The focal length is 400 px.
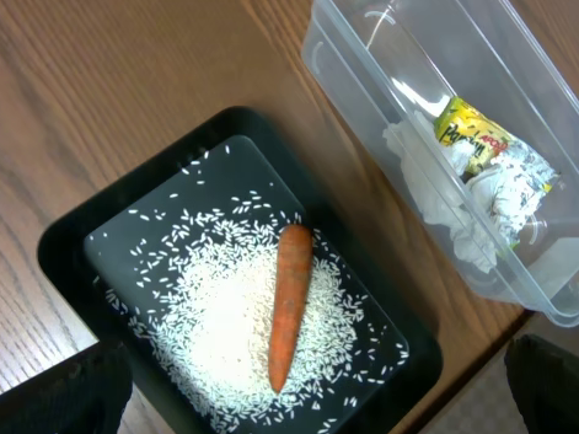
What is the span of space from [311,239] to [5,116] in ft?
0.828

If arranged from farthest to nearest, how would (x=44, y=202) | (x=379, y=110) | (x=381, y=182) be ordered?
(x=381, y=182), (x=44, y=202), (x=379, y=110)

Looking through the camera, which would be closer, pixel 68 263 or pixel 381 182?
pixel 68 263

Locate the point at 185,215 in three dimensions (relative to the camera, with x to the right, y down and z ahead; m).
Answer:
(-0.083, -0.001, 0.327)

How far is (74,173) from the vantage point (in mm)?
319

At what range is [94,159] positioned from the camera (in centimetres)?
32.3

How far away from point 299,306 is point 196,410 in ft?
0.367

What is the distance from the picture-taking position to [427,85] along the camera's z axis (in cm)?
37.7

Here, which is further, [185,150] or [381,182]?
[381,182]

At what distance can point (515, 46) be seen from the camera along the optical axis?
305 millimetres

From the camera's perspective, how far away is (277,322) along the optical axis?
313 mm

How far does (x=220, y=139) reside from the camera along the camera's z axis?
0.336 meters

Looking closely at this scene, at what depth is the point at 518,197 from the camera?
0.337m

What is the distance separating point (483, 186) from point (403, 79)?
0.417ft

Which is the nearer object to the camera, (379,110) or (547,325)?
(379,110)

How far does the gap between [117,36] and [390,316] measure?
13.00 inches

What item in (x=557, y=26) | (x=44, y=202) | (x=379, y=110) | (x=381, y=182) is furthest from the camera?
(x=557, y=26)

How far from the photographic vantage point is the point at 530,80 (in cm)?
31.1

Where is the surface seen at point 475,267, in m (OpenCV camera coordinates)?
(0.157, 0.043, 0.328)

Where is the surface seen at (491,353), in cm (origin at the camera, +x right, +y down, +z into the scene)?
(19.0, 12.8, 36.1)

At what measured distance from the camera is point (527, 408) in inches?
3.28

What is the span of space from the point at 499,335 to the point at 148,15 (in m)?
0.426

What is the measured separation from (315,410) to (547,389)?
0.282m
